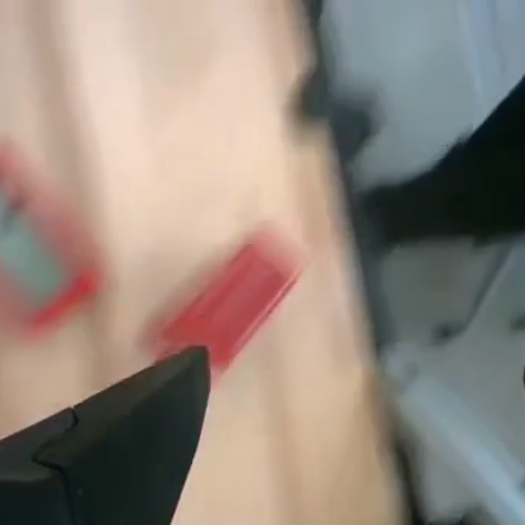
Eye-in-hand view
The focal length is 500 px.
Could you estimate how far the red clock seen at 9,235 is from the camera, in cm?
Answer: approximately 18.0 cm
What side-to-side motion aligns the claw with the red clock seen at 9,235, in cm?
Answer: 12.8 cm to the left
